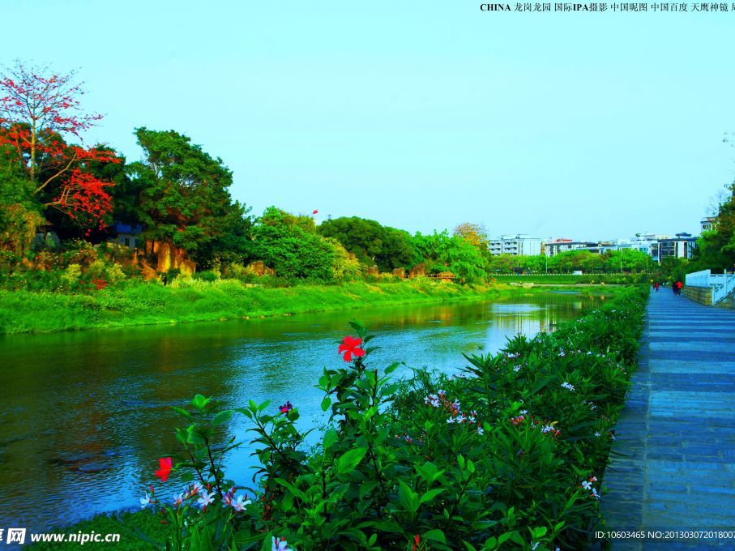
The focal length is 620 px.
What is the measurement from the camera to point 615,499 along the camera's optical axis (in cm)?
379

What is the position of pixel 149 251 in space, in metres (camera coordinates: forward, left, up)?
(32.56, 11.45, 1.25)

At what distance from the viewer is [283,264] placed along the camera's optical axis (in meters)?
35.9

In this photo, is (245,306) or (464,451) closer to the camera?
(464,451)

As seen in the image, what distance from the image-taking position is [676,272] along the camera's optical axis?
51.9 m

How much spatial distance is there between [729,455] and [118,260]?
28.5 meters

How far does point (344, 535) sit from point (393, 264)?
179 ft

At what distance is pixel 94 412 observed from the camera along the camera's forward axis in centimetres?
846

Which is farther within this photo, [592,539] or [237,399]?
[237,399]

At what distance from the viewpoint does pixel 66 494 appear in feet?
17.2

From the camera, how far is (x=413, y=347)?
51.1 feet

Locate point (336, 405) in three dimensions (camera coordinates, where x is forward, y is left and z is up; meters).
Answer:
(2.72, 0.14, -0.57)

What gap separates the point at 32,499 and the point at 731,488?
17.2 feet

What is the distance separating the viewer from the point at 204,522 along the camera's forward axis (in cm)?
207

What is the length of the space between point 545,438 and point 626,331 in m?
7.34

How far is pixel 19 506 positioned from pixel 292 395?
4.81m

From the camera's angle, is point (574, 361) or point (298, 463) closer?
point (298, 463)

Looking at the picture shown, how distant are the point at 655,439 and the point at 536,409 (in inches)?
57.5

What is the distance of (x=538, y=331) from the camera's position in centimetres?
2000

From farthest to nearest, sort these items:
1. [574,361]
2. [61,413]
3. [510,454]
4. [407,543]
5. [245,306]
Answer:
[245,306], [61,413], [574,361], [510,454], [407,543]

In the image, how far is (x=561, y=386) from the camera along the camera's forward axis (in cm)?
507

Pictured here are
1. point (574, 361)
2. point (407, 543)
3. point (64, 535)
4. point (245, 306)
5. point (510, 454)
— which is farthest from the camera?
point (245, 306)

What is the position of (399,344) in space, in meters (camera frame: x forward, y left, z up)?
(16.18, -0.82, -1.81)
